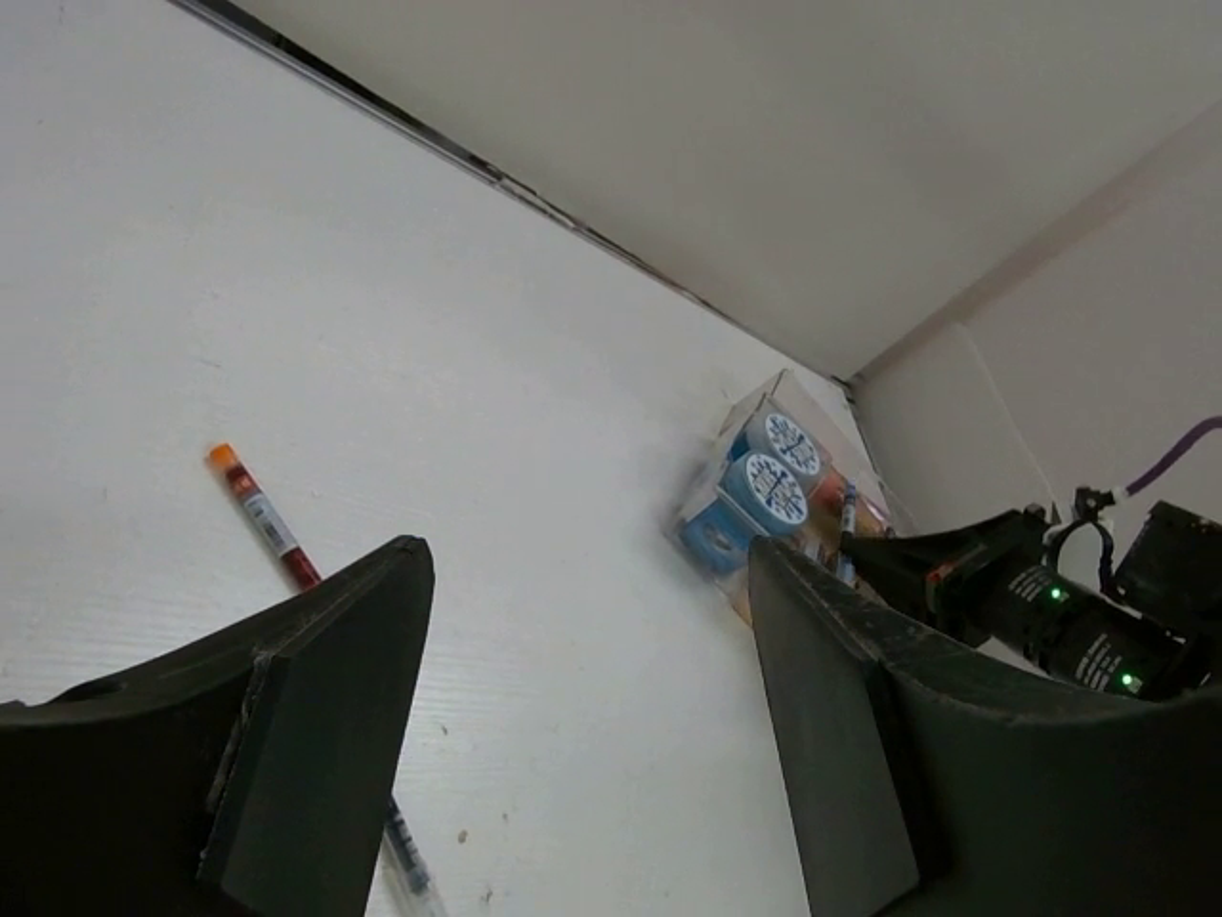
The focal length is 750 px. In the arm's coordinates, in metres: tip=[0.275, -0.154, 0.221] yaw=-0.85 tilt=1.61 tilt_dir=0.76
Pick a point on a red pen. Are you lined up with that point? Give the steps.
Red pen: pixel (264, 516)
Going straight down, the gripper lands at: (229, 812)
Gap right in the picture ≈ -0.027 m (measured parallel to the ground, though from here the point appears right of the landing spot)
Gap up in the picture ≈ 0.117 m
Picture right, in the arm's axes = (cos(yaw), sin(yaw)) = (cos(-0.85), sin(-0.85)) = (0.660, -0.751)
Picture up, in the arm's axes = (-sin(yaw), cos(yaw)) = (0.751, 0.660)
Move = gap right · picture right + gap up · picture up = -0.027 · (0.660, -0.751) + 0.117 · (0.751, 0.660) = (0.070, 0.097) m
Target = tip + move = (0.275, -0.154) + (0.070, 0.097) = (0.345, -0.057) m
Length of the move = √(0.070² + 0.097²) = 0.120 m
Lined up (within 0.02 m)? 0.120 ≥ 0.02, so no
